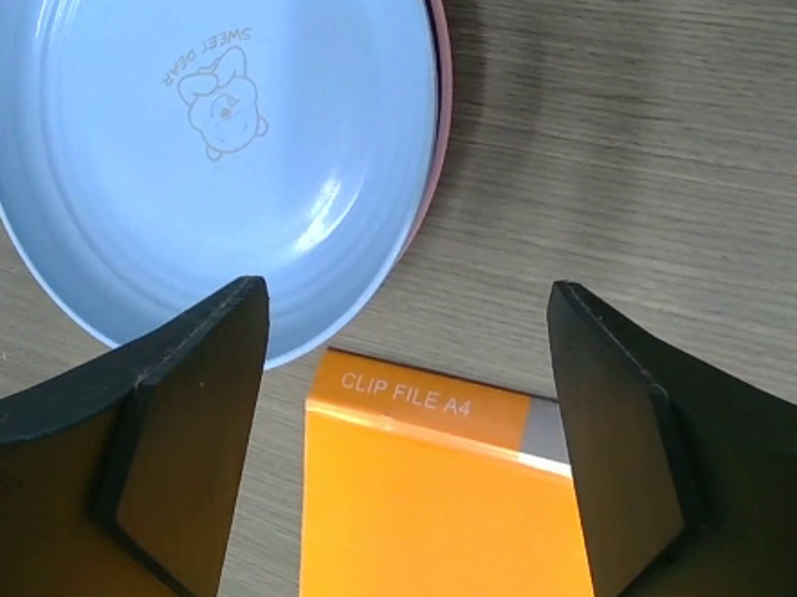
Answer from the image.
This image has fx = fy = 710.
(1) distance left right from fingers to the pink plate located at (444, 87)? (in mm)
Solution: Roughly 11 mm right for the pink plate located at (444, 87).
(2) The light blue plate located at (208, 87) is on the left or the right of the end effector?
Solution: Going by the photo, left.
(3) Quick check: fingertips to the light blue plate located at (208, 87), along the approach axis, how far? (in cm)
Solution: 12.4 cm more.
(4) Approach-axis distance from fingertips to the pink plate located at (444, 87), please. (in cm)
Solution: The pink plate located at (444, 87): 9.1 cm.
